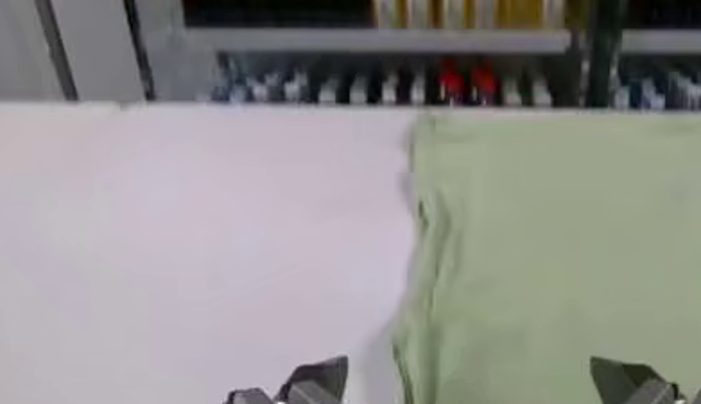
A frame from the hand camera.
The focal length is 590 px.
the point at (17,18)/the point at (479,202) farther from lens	The point at (17,18).
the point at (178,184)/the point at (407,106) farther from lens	The point at (407,106).
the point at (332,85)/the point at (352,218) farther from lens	The point at (332,85).
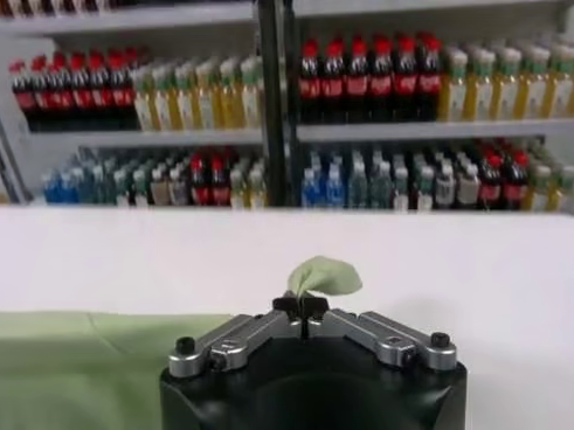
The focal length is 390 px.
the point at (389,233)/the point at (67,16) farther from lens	The point at (67,16).
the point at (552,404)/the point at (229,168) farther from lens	The point at (229,168).
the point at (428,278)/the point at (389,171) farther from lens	The point at (389,171).
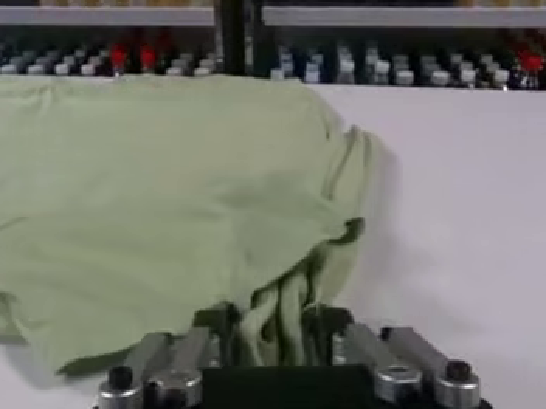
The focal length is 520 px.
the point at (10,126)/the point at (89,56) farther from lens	The point at (89,56).
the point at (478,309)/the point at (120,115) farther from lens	The point at (120,115).
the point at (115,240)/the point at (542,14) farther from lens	The point at (542,14).
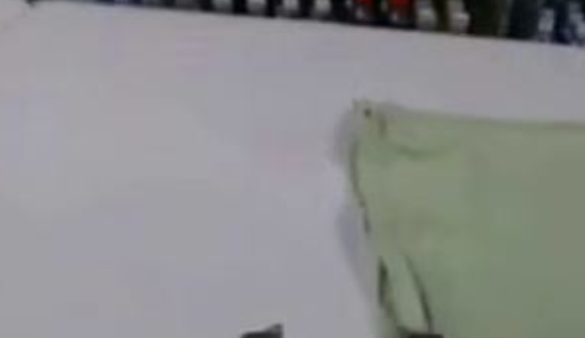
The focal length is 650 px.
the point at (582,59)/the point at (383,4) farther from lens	The point at (383,4).
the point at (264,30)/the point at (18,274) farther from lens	The point at (264,30).
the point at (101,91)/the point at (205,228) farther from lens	The point at (101,91).
